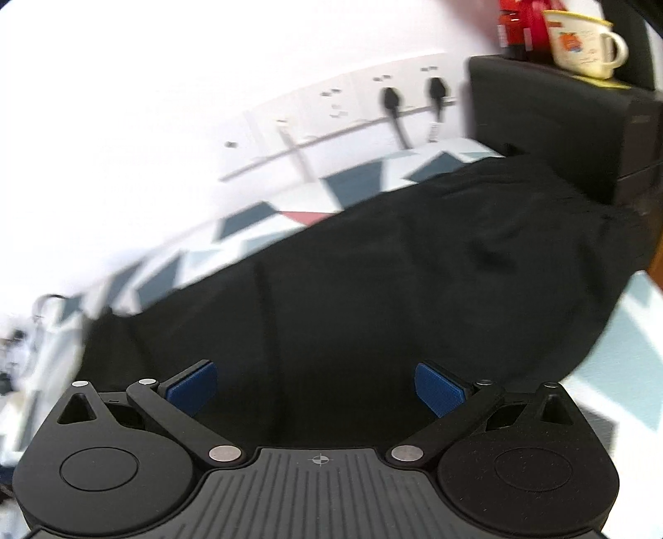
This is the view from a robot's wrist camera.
Prompt: Need to know the nearer one: the cloth at (511, 290) or the black box at (559, 124). Format: JSON
Response: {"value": "cloth"}

Prompt: What's the distance to the spot at pixel (169, 397) from the camera position in centimeters? Format: JSON
Response: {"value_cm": 8.6}

Prompt: Need to know if the spot at pixel (199, 126) is further from the camera than the spot at pixel (506, 229). Format: JSON
Response: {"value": true}

Prompt: Is the gap between the camera and the spot at pixel (194, 395) smaller than 6 centimetres? Format: JSON
Response: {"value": false}

